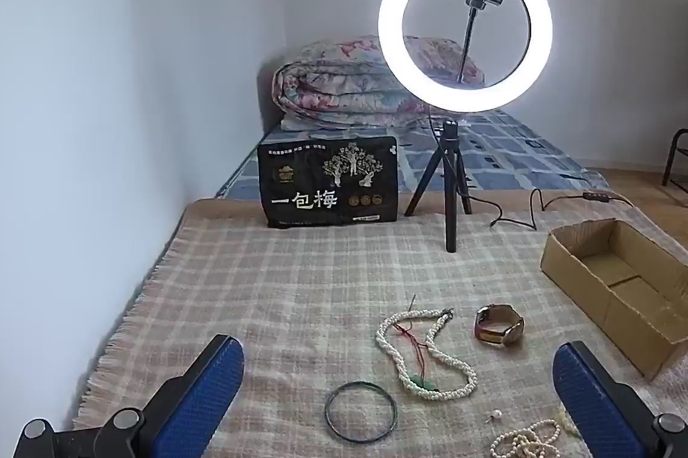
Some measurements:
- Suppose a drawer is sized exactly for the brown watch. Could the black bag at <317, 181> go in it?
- no
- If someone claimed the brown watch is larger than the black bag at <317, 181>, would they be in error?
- yes
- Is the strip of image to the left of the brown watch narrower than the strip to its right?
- no
